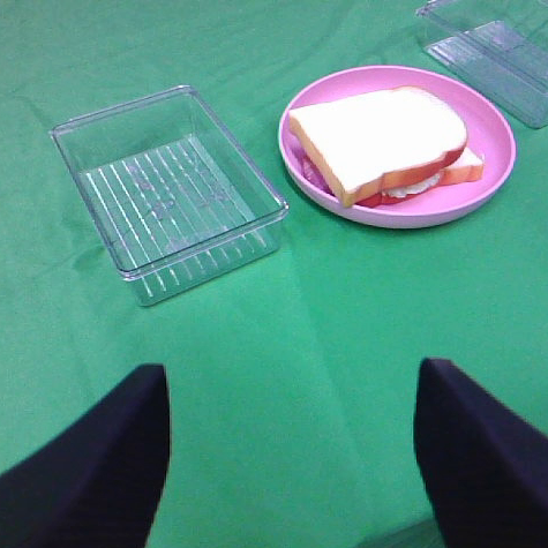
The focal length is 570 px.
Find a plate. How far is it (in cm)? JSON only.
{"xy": [442, 204], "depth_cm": 48.9}
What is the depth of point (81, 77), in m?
0.626
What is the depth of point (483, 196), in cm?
46.1
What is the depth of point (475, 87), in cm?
61.0
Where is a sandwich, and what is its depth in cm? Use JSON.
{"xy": [388, 144], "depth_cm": 48.2}
